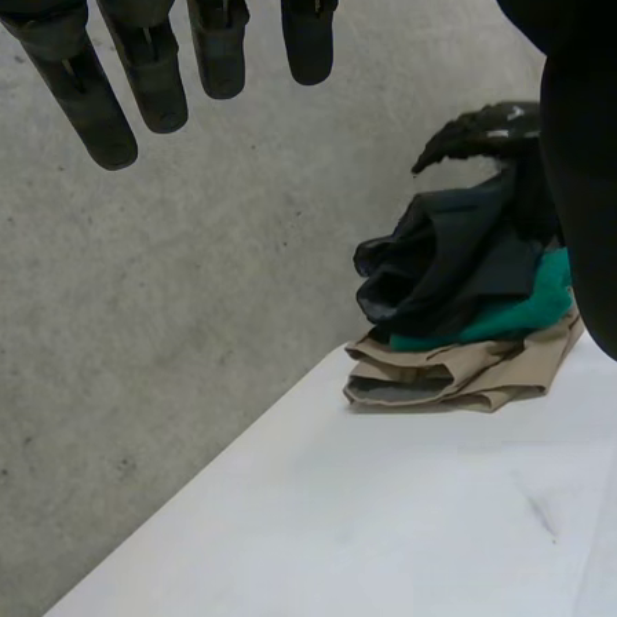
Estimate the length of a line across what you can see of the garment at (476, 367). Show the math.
Actual size ≈ 24.4 cm
Opposite edges: (346, 385), (564, 355)
Size in pixels = √((564 − 346)² + (385 − 355)²) = 220 px
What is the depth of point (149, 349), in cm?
73.6
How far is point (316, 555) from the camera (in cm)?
43.3
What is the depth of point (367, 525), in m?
0.44
